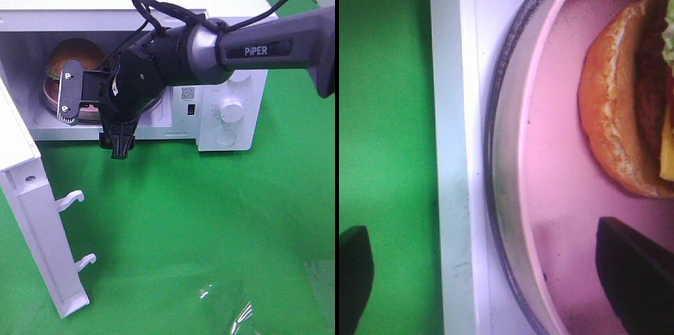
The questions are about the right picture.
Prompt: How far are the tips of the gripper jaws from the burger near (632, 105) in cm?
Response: 10.7 centimeters

